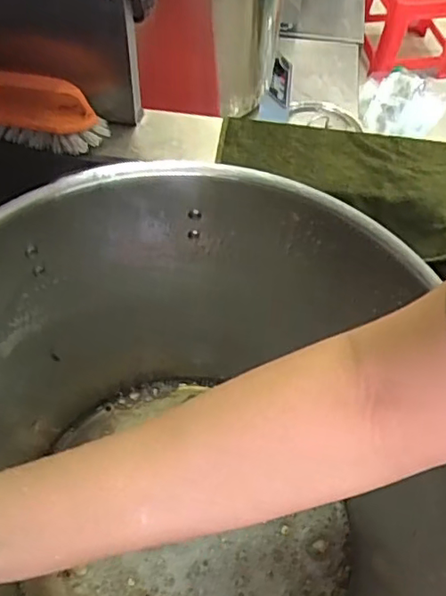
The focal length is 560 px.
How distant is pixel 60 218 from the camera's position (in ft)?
1.481

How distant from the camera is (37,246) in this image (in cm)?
46.3

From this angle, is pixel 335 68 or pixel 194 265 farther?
pixel 335 68

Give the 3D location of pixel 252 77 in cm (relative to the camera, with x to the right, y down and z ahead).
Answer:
(6.4, -48.5, 127.9)

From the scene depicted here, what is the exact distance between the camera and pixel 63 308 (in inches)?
21.19

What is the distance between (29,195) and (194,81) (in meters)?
0.792

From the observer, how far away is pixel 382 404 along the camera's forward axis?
24.7 centimetres

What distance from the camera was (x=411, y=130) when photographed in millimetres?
1510

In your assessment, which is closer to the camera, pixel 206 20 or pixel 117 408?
pixel 117 408

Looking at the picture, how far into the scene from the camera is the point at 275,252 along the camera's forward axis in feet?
1.665

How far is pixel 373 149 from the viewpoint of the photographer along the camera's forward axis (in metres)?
0.608

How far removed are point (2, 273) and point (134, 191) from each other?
12.8cm

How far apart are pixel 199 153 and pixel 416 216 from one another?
235 mm

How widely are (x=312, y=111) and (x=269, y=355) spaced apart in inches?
43.44

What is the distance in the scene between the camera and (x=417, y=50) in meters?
2.128

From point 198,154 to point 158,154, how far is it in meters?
0.043

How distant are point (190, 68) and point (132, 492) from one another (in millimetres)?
1003

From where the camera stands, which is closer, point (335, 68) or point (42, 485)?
point (42, 485)

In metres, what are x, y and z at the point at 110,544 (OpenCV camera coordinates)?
(-0.055, 0.121, 0.265)

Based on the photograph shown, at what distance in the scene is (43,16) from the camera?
0.586 m

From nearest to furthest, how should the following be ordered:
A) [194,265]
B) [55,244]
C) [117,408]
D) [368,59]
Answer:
1. [55,244]
2. [194,265]
3. [117,408]
4. [368,59]

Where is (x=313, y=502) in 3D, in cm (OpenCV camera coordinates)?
(4.5, 10.1, 27.2)

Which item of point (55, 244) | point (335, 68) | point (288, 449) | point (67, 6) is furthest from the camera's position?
point (335, 68)
